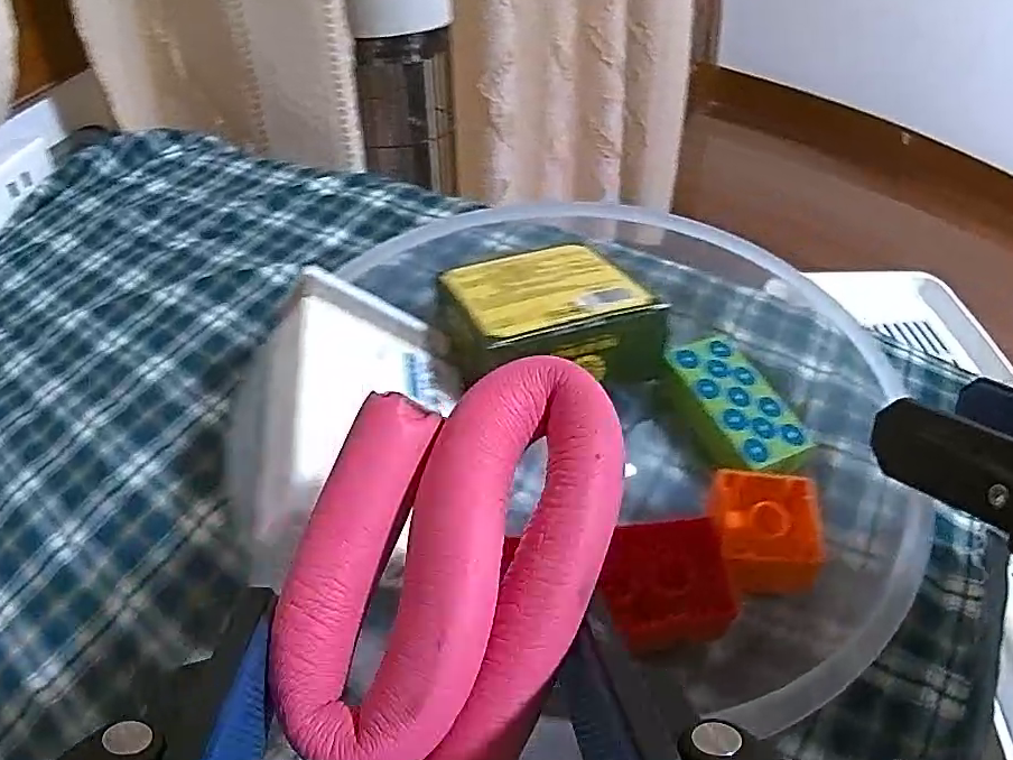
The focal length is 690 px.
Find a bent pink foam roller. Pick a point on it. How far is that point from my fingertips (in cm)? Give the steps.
Where the fingertips would meet: pixel (417, 606), depth ≈ 13.1 cm
Bent pink foam roller: pixel (474, 648), depth ≈ 9.6 cm
Forward = object depth - fingertip depth = 9.6 - 13.1 = -3.5 cm
Right of the fingertips ≈ 0.8 cm
Down from the fingertips ≈ -0.3 cm
Distance = sqrt(forward^2 + right^2 + down^2) = sqrt((-3.5)^2 + 0.8^2 + (-0.3)^2) = 3.6 cm
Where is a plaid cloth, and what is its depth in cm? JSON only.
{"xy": [1, 492], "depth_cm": 24.2}
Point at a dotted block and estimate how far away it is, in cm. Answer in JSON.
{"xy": [724, 400], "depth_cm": 22.4}
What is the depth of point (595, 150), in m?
1.19
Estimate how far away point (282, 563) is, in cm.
17.1
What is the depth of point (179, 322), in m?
0.30
